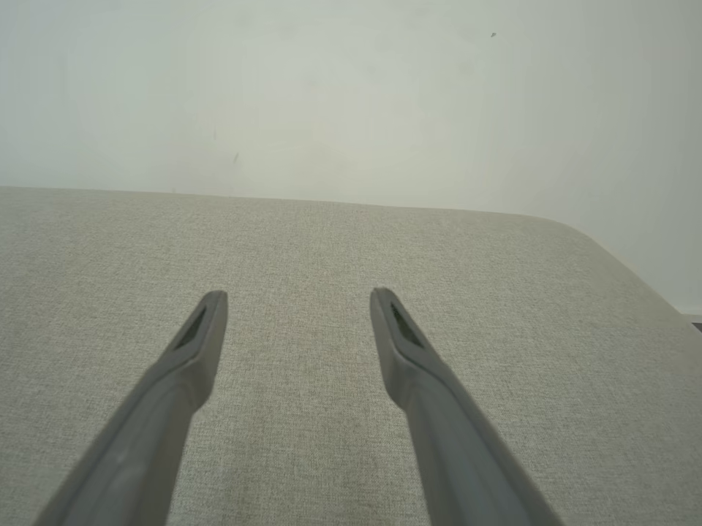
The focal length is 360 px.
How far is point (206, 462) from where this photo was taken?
176 mm

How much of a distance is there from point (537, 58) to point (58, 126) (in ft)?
2.613

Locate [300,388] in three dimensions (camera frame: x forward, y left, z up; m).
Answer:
(0.219, 0.032, -0.079)

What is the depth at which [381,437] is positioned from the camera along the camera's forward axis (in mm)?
201

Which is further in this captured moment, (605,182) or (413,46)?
(605,182)

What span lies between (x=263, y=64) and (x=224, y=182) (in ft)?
0.672

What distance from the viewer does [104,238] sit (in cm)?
32.9

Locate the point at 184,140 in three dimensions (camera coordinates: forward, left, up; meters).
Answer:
(0.611, 0.291, 0.215)

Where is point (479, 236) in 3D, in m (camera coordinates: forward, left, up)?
(0.431, -0.145, 0.030)

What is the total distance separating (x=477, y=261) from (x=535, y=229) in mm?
158

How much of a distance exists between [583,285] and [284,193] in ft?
1.591

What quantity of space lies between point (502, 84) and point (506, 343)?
0.486 metres

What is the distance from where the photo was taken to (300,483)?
175mm

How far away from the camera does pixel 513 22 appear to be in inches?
22.14

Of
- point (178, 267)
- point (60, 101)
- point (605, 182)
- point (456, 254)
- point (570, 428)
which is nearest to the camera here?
point (570, 428)

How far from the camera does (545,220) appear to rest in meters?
0.535

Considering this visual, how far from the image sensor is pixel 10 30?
510mm

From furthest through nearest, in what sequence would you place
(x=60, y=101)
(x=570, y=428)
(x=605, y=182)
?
(x=605, y=182) → (x=60, y=101) → (x=570, y=428)

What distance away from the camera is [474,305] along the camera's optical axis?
0.309 meters

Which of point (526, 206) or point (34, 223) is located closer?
point (34, 223)

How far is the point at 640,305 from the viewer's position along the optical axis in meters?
0.356

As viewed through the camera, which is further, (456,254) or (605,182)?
(605,182)

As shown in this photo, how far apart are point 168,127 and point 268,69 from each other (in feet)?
0.650
